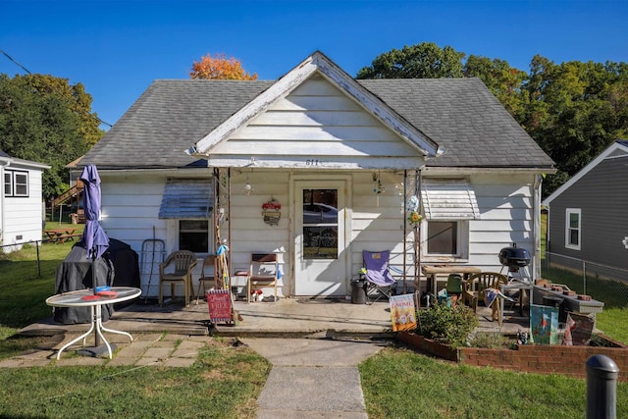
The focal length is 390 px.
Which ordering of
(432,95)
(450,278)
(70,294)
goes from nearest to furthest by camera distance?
(70,294) < (450,278) < (432,95)

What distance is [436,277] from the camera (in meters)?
7.64

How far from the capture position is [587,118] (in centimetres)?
2364

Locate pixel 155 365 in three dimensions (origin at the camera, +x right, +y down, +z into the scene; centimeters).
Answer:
(-208, 205, 513)

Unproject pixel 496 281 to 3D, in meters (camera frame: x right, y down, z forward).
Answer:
(3.57, 1.41, 7.68)

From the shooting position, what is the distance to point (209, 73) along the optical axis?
33.3 m

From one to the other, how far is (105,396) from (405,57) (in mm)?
33679

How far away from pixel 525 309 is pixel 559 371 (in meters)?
2.31

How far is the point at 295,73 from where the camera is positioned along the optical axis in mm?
6473

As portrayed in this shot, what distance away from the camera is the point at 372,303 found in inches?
306

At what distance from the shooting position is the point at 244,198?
819 centimetres

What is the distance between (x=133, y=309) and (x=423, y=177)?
6.39 m

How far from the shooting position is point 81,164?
7719mm

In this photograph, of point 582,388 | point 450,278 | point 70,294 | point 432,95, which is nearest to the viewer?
point 582,388

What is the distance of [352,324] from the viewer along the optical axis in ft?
21.3

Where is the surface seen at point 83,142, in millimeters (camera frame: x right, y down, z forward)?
(-22100, -6409, 37562)

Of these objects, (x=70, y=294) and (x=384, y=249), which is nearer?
(x=70, y=294)

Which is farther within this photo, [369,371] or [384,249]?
[384,249]

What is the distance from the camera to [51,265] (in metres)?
13.2

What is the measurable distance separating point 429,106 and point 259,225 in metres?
5.68

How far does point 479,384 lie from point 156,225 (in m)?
6.60

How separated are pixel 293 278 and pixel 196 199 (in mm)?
2585

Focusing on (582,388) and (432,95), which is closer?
(582,388)
